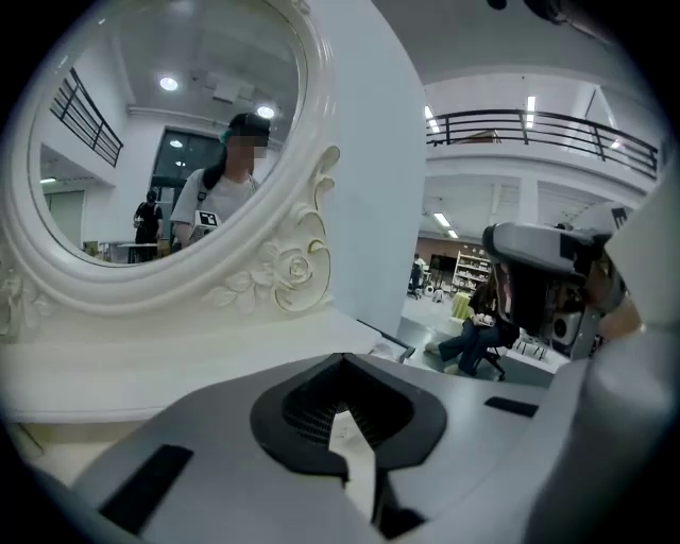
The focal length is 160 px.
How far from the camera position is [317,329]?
0.892 ft

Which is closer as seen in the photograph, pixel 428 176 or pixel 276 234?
pixel 276 234

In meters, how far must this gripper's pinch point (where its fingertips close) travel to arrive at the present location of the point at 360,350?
0.14

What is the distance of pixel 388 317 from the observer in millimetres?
665

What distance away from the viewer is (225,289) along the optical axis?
19.8 cm

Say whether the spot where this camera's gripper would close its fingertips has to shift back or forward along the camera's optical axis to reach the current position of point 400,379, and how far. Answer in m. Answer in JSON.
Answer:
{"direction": "back", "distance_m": 0.042}

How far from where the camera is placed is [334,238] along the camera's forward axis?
1.140ft

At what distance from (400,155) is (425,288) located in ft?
13.85

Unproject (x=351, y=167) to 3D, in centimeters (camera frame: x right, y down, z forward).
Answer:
(3.0, -24.4, 32.7)

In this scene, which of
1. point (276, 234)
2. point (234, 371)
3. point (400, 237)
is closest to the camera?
point (234, 371)

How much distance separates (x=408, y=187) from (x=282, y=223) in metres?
0.56

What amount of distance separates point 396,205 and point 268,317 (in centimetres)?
52.0

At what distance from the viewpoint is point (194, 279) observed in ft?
0.52

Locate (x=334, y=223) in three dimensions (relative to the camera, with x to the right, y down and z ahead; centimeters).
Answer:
(-0.8, -10.9, 33.7)

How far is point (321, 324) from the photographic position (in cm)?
29.3

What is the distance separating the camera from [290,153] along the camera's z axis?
0.21 m

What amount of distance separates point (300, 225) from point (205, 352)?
234mm

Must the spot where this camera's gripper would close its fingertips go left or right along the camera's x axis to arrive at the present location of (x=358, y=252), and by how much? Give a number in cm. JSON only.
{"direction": "right", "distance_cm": 4.7}

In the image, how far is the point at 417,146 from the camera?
55.7 cm

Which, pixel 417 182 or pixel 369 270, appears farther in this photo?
pixel 417 182

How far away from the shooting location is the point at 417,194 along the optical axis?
2.080 feet

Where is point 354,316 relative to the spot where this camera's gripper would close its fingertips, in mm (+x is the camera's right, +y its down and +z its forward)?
(41, 75, 365)

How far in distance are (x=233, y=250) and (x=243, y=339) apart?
131mm

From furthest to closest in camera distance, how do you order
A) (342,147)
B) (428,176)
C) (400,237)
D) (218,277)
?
(428,176), (400,237), (342,147), (218,277)

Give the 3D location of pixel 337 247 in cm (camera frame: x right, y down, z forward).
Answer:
(-0.2, -6.1, 35.9)

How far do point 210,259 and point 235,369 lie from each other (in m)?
0.14

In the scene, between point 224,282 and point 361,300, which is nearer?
point 224,282
